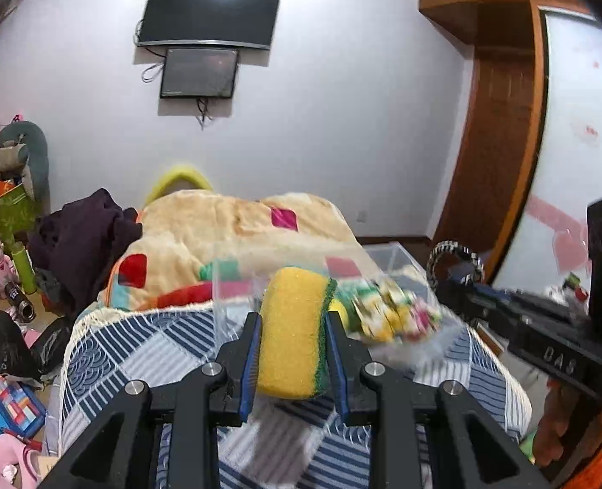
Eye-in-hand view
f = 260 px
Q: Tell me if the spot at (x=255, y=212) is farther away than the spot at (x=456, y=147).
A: No.
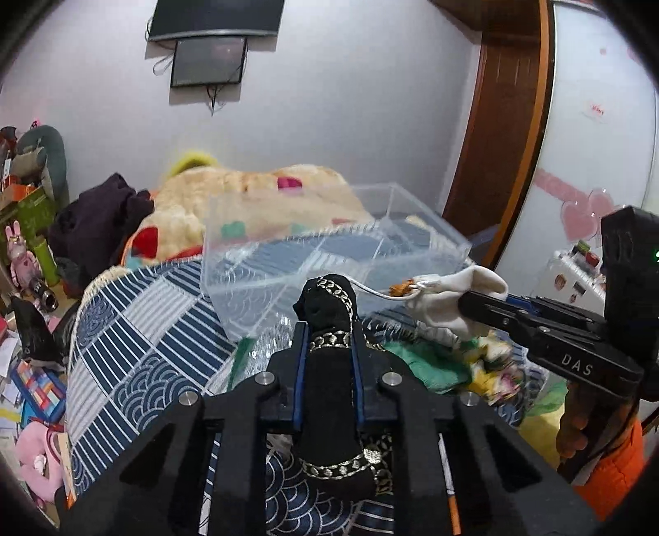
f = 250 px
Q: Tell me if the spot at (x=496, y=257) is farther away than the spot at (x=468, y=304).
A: Yes.
